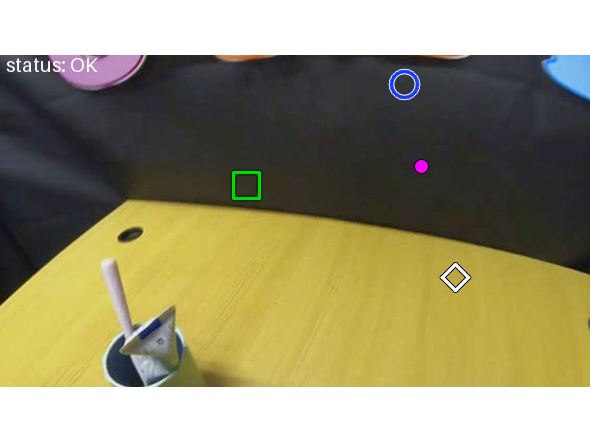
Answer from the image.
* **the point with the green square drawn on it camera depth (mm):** 561
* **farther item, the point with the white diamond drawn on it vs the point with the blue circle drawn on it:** point with the white diamond drawn on it
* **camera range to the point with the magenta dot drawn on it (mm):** 460
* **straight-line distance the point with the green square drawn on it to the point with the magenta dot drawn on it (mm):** 284
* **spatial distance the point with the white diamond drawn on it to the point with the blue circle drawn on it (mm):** 333
